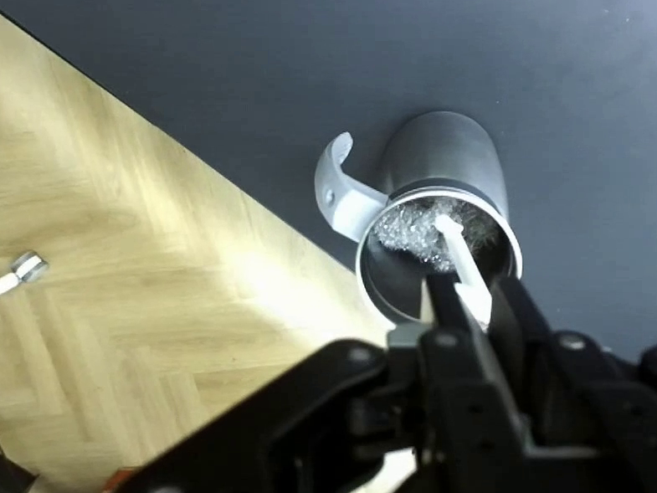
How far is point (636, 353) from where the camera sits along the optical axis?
1.830ft

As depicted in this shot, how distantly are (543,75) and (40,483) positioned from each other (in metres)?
1.818

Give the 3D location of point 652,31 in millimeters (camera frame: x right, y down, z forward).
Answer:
(248, -165, 457)

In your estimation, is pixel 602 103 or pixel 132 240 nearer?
pixel 602 103

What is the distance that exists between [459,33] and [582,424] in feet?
1.433

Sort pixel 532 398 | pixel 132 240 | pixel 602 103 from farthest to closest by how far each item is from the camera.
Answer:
pixel 132 240 > pixel 602 103 > pixel 532 398

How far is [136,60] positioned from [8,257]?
1.175 m

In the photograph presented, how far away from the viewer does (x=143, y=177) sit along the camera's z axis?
1.394m

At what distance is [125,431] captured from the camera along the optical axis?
166.5 cm

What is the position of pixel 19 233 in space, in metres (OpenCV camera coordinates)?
(-0.728, -0.032, 1.501)

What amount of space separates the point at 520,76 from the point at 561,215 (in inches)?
4.91

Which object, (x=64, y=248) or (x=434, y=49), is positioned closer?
(x=434, y=49)

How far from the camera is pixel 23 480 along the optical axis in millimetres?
1741

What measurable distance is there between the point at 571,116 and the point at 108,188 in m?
1.158

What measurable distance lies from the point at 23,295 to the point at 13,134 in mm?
403

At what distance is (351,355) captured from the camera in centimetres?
11.9

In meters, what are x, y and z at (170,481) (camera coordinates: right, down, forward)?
(-0.022, 0.033, 0.088)

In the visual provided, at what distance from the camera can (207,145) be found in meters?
0.556

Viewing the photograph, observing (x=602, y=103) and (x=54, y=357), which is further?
(x=54, y=357)

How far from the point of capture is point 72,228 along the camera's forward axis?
1.472 metres

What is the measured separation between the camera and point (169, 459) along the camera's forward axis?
3.64 inches

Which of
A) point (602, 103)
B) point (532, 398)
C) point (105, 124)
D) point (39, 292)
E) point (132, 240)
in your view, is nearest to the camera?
point (532, 398)

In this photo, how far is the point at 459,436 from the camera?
90 mm
